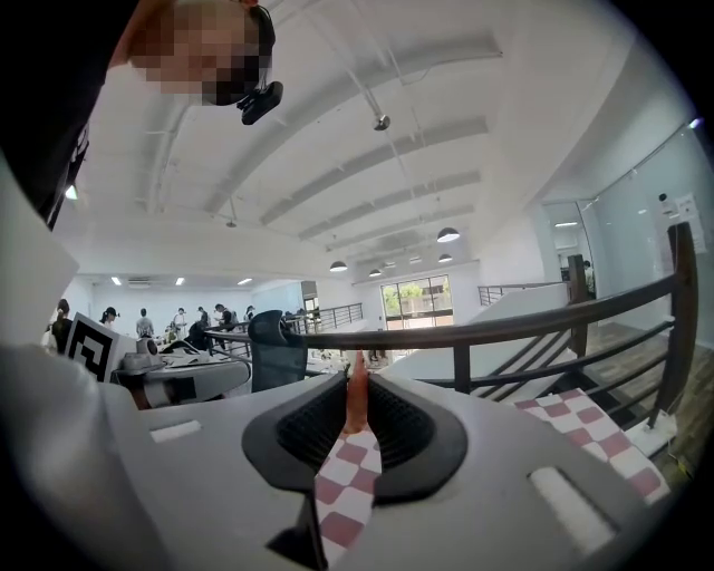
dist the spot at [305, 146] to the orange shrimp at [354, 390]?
Close to 3.17 meters.

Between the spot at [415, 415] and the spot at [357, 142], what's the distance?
About 3.27 meters.

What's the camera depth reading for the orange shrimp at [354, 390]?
Roughly 0.10 meters from the viewpoint.

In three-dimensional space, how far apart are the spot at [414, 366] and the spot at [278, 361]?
Roughly 1.72 meters in a straight line.

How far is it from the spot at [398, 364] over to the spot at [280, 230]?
Best guess: 4.55 meters.

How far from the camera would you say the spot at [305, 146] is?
2.12 meters from the camera.

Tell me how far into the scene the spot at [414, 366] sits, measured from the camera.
Somewhere near 1.91 meters.

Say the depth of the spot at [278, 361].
The depth is 0.72 meters.

